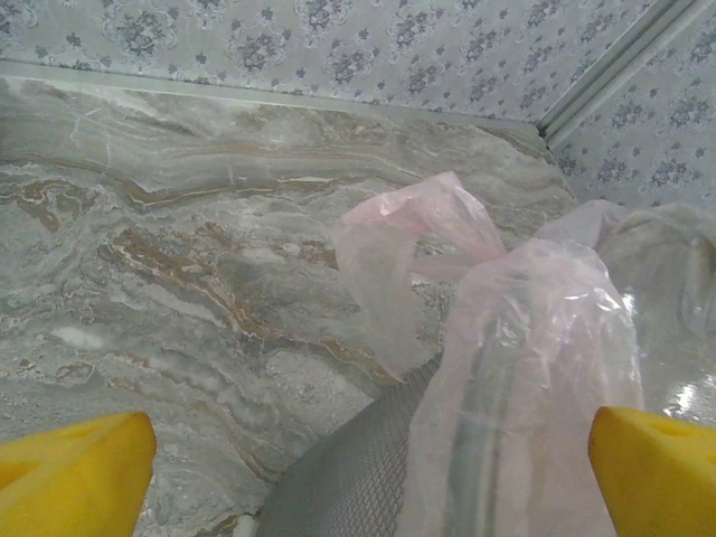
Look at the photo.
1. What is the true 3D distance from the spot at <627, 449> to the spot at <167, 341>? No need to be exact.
32 cm
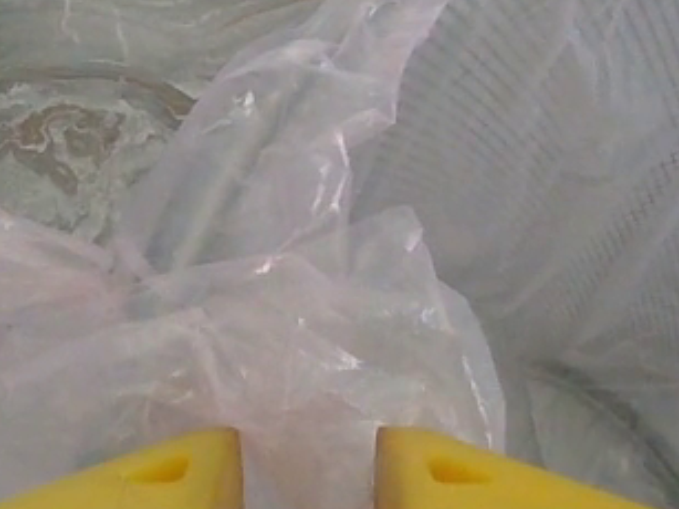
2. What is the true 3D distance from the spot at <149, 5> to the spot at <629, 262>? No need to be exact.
30 cm
